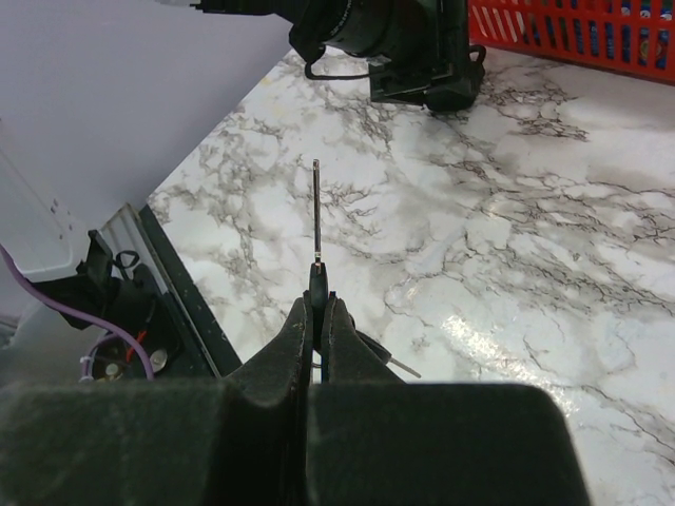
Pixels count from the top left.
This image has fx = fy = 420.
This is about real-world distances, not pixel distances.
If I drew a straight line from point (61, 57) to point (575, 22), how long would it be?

As the crow flies, point (61, 57) to point (575, 22) is 66.1 cm.

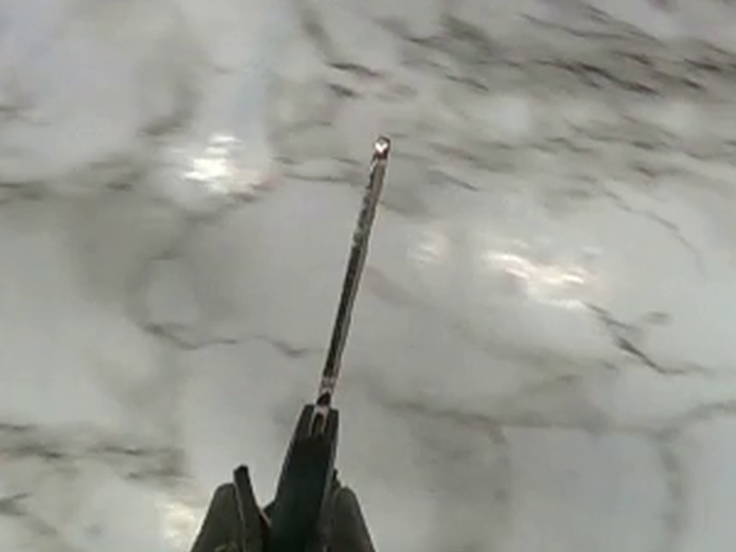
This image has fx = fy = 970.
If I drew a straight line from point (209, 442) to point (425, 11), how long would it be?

As the crow flies, point (209, 442) to point (425, 11) is 13.0 cm.

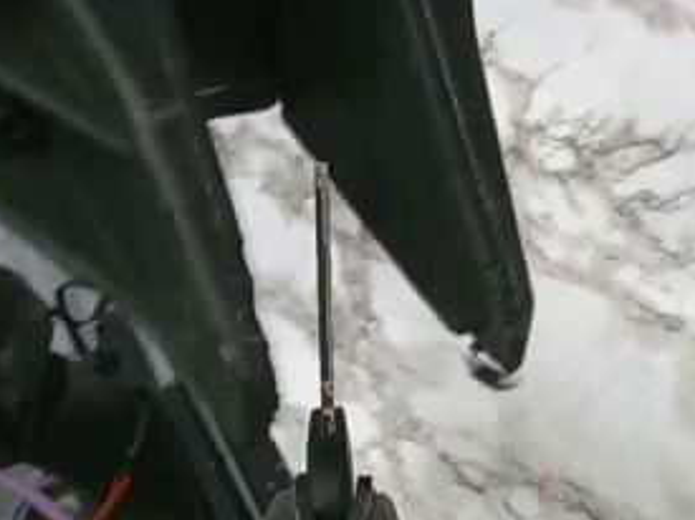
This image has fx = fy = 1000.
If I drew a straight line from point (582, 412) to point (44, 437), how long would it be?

As the crow flies, point (582, 412) to point (44, 437) is 28.0 cm.

